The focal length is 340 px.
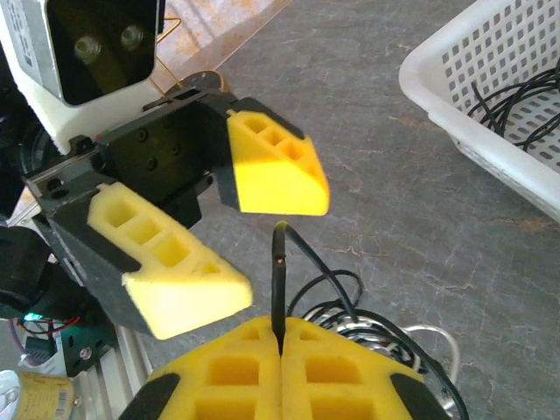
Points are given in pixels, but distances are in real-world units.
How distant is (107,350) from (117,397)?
0.194ft

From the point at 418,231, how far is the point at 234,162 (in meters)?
0.208

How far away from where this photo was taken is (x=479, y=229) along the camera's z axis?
0.293 meters

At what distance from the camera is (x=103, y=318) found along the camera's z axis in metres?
0.418

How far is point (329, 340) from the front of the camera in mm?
77

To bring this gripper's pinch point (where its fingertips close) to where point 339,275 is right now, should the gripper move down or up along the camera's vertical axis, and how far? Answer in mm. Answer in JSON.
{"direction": "down", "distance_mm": 30}

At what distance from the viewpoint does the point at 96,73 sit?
12.8 cm

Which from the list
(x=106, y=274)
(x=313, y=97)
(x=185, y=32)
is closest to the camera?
(x=106, y=274)

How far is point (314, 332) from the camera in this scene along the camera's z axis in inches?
3.21

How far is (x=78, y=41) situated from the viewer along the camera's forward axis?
0.115 m

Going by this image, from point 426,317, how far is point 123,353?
1.082ft

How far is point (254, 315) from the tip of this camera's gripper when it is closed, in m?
0.262

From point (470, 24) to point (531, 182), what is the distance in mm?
160

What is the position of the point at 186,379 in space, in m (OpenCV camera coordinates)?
(-0.018, 0.032, 0.062)

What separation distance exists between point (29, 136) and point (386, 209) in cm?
28.9

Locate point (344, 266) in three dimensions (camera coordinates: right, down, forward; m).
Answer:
(0.058, 0.057, 0.329)

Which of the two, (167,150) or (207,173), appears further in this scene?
(207,173)

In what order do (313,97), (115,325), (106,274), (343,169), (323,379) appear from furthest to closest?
(313,97)
(115,325)
(343,169)
(106,274)
(323,379)

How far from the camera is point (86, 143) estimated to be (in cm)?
14.8

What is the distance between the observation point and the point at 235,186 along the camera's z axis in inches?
7.45

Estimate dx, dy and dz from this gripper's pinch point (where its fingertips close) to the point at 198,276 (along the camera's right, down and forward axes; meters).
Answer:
(-0.027, -0.013, 0.014)

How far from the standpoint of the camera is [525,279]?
261mm

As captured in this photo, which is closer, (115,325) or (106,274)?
(106,274)

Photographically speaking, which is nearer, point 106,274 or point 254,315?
point 106,274

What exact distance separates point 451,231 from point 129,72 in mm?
279

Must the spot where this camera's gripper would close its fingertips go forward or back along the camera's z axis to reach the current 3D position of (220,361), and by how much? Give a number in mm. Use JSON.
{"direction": "back", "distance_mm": 23}

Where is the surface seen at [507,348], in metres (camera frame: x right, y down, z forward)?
(0.162, 0.102, 0.245)
